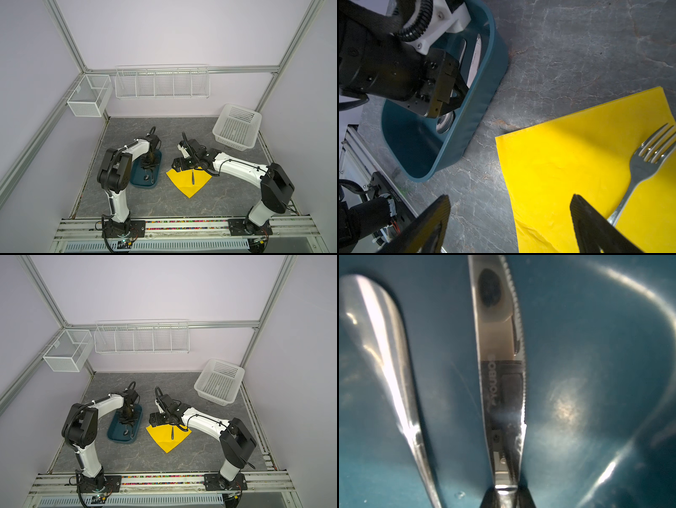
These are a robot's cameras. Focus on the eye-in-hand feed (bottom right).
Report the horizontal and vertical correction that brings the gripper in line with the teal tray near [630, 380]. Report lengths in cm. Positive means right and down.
4.4, -6.6
